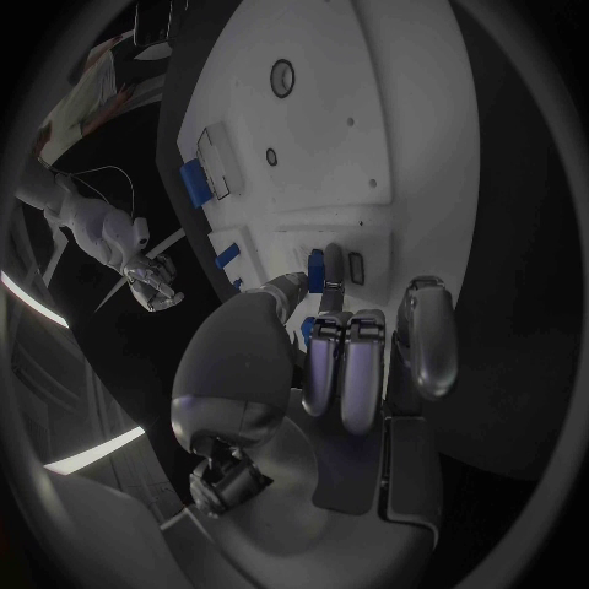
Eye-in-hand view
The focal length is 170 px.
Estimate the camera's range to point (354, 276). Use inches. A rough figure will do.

5 in

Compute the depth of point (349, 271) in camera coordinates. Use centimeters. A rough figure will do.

13 cm

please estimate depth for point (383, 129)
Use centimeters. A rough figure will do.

6 cm

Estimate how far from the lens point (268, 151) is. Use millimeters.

115 mm

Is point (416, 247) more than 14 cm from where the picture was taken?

No

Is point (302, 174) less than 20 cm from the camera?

Yes

